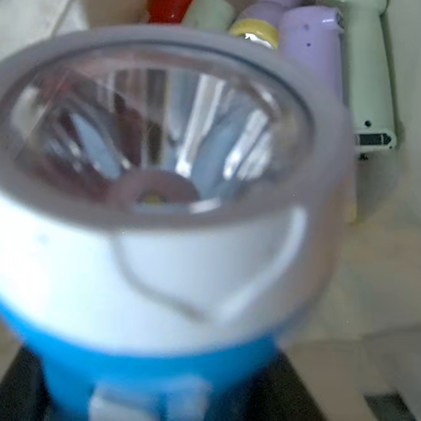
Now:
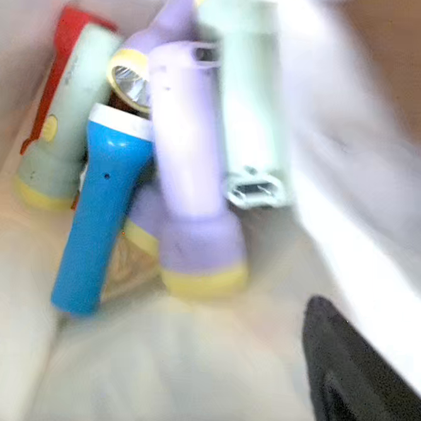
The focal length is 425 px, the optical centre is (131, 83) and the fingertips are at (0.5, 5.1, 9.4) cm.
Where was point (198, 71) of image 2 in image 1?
[336, 32]
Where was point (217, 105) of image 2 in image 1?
[344, 66]
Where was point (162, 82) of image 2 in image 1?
[303, 38]
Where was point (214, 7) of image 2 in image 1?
out of view
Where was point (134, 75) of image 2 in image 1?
[258, 41]
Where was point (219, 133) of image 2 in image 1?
[345, 89]
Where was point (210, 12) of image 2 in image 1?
out of view
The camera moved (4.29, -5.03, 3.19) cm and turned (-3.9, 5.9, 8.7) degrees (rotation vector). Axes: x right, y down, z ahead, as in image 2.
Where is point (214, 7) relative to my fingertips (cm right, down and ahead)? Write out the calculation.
In image 1: out of view, so can't triangulate
Estimated depth ≈ 23.9 cm
Right of the camera ≈ 4.7 cm
Down from the camera ≈ -4.0 cm
From the fingertips = (right, down, depth) − fingertips = (4.7, -4.0, 23.9) − (0.5, 5.1, 9.4) = (4.2, -9.1, 14.5) cm
Would closing now pinch that exact spot? no
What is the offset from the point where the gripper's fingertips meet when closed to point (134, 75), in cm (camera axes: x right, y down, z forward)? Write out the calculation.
In image 1: (258, 41)
Lens distortion: small
With the camera's turn undone = (258, 41) rotated by (3.9, -5.9, -8.7) degrees = (203, -2)
Shift in y = -2 − 75 = -77 px
Pixels from centre = -2 − 83 = -85 px
Depth = (focal length × move down − pixels from centre × move ahead) / shift = (425 × (-5.03) − (-85) × 3.19) / (-77) = (-2137.75 − (-271.15)) / (-77) = -1866.6 / (-77) = 24.2 cm
Right of the camera = (x − centre x) × depth / focal length = (134 − 131) × 24.2 / 425 = 0.2 cm
Down from the camera = (y − centre y) × depth / focal length = (75 − 83) × 24.2 / 425 = -0.5 cm
From the fingertips = (right, down, depth) − fingertips = (0.2, -0.5, 24.2) − (0.5, 5.1, 9.4) = (-0.3, -5.6, 14.8) cm
Would closing now pinch that exact spot? no
